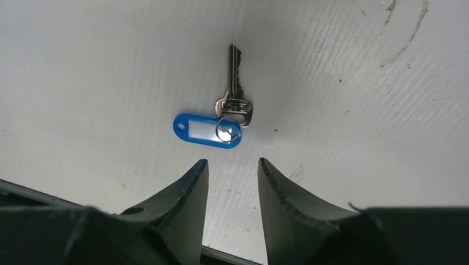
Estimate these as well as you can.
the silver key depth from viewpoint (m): 0.157
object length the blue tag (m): 0.049
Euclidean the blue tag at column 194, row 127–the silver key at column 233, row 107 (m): 0.032
